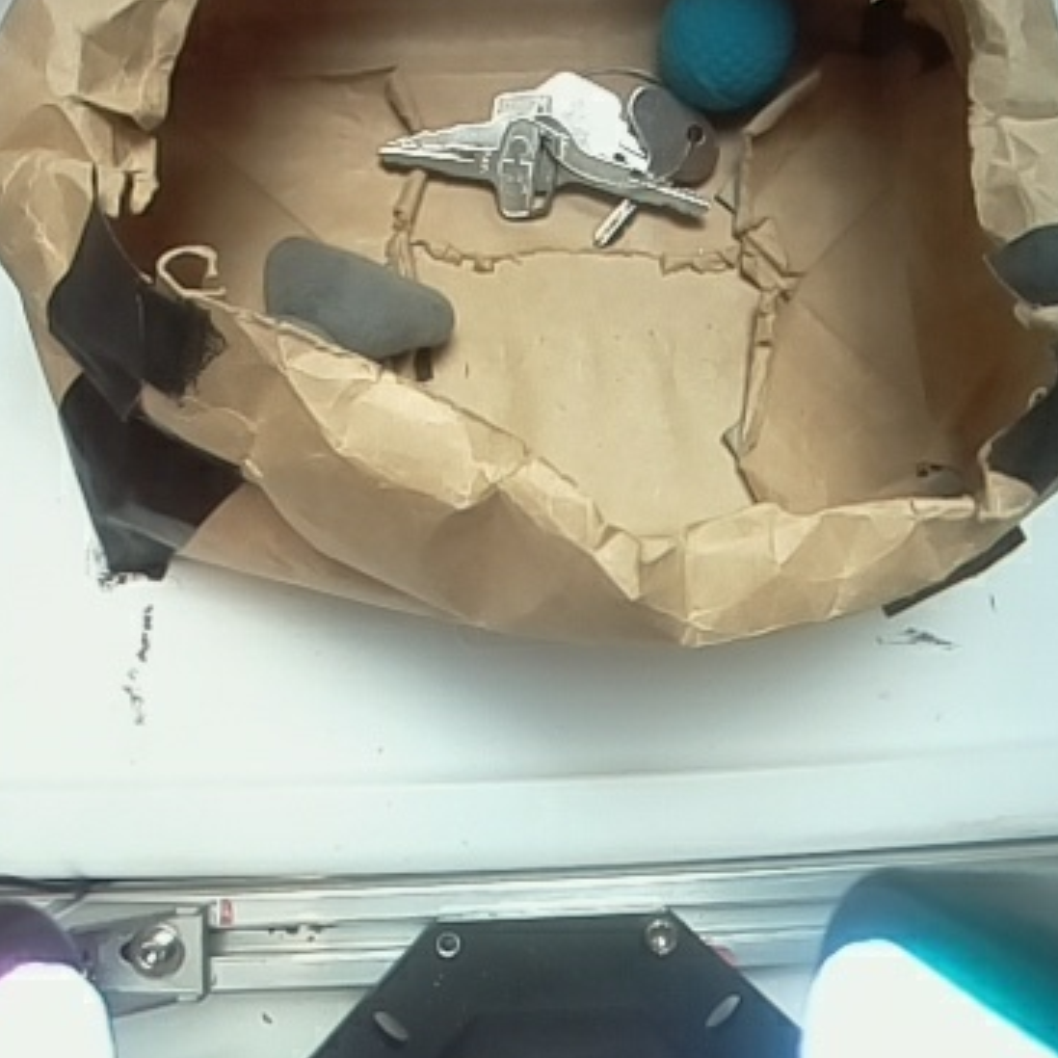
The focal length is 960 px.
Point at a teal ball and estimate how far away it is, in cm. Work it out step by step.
Pixel: (729, 24)
Endpoints: (660, 39), (796, 39)
Size in the image = 796 − 660 = 136 px
Real size ≈ 4.0 cm
Distance from the camera = focal length × real size ÷ size in the image = 960 × 4.0 ÷ 136 = 28.2 cm
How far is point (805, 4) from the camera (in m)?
0.281
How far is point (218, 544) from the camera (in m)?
0.247
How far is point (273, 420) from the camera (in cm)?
17.8
